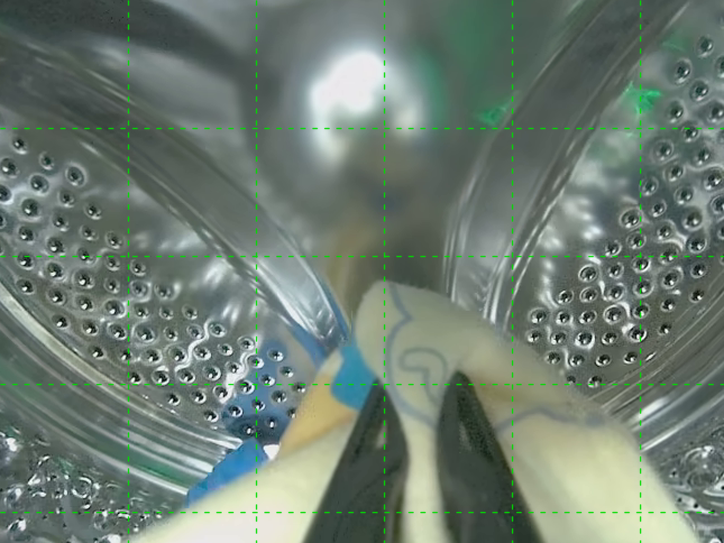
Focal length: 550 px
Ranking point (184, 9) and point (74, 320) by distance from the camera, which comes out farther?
point (74, 320)

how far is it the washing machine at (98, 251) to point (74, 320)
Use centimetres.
4.4

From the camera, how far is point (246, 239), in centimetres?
28.3

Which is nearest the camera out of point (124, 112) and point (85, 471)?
point (124, 112)

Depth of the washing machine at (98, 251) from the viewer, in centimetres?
29.7

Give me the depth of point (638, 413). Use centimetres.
29.1

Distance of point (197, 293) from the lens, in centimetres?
30.6

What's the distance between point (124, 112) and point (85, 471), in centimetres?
19.3

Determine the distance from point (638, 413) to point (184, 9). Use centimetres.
29.8

